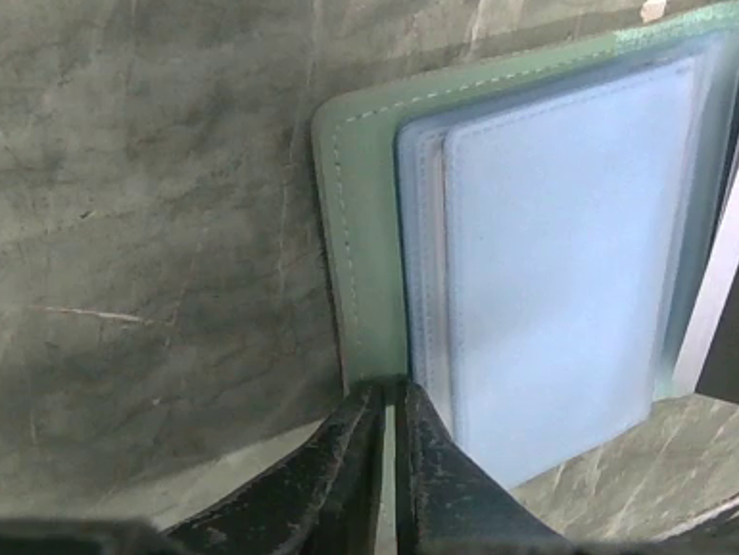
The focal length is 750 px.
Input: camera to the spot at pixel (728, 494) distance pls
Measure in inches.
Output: roughly 10.1in
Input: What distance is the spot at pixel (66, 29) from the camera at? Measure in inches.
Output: roughly 3.9in
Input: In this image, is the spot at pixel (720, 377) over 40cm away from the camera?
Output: no
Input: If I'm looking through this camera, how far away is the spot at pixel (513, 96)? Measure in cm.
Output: roughly 12.5cm
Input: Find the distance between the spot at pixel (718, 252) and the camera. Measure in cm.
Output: roughly 15.6cm
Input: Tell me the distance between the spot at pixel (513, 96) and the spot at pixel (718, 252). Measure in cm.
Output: roughly 6.4cm
